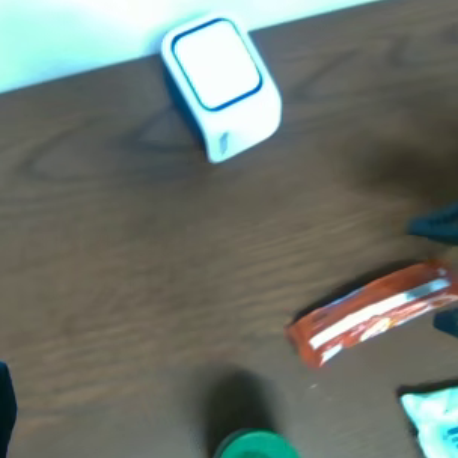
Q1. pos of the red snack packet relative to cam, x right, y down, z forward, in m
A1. (0.173, 0.070, 0.472)

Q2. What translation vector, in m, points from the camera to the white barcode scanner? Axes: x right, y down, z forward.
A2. (-0.028, -0.162, 0.483)

